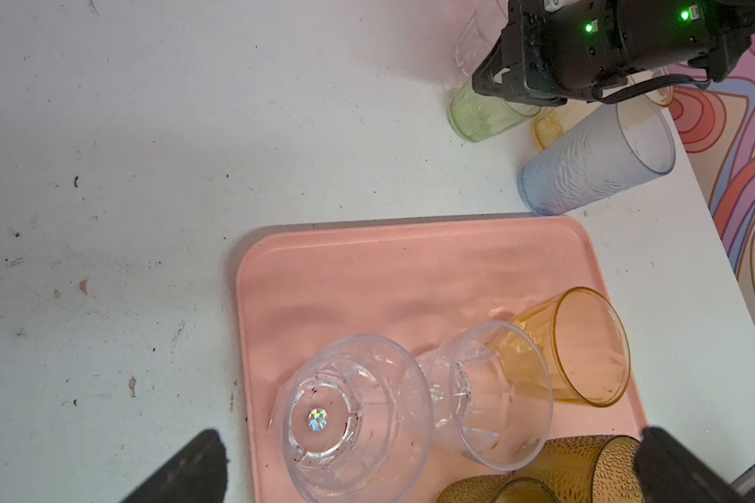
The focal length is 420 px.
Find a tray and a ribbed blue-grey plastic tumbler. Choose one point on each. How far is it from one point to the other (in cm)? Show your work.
Tray: at (408, 283), depth ≈ 36.3 cm
Ribbed blue-grey plastic tumbler: at (618, 149), depth ≈ 36.8 cm
Gap across the image ≈ 21.1 cm
Depth gap = 36.8 - 36.3 = 0.5 cm
Distance = √(gap across the image² + depth gap²) = √(21.1² + 0.5²) = 21.1 cm
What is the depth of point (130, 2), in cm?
32.5
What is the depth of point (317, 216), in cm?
34.4
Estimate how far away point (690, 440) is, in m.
0.48
